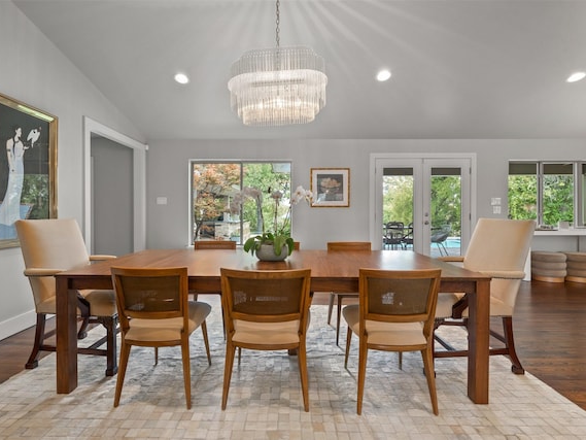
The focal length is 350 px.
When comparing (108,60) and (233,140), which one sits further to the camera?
(233,140)

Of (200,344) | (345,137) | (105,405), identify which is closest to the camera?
(105,405)

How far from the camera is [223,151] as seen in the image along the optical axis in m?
5.70

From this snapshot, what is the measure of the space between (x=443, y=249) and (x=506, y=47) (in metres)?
3.07

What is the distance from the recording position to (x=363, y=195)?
569 cm

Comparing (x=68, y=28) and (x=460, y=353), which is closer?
(x=460, y=353)

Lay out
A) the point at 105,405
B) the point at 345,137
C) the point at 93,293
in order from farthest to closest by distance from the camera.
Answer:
the point at 345,137
the point at 93,293
the point at 105,405

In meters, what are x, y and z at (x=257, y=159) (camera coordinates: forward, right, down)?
(5.70, -0.57, -0.99)

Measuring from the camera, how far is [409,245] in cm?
578

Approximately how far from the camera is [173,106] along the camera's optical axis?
4.84 meters

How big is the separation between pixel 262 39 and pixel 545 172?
514cm

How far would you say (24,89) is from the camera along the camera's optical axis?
3163 mm

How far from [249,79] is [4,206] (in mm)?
2331

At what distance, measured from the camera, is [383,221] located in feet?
18.9

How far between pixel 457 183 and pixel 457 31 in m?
2.68

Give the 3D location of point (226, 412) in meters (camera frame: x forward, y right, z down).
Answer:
(1.81, -0.35, 1.00)

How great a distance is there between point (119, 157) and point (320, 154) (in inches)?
129

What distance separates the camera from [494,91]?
459 cm

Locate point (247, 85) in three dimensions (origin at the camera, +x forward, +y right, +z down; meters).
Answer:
(2.62, -0.34, -1.01)

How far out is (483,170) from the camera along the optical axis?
5717 millimetres

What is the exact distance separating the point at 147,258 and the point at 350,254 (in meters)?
1.57

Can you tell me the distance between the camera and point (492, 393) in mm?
2048

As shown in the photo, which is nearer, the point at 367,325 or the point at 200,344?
the point at 367,325
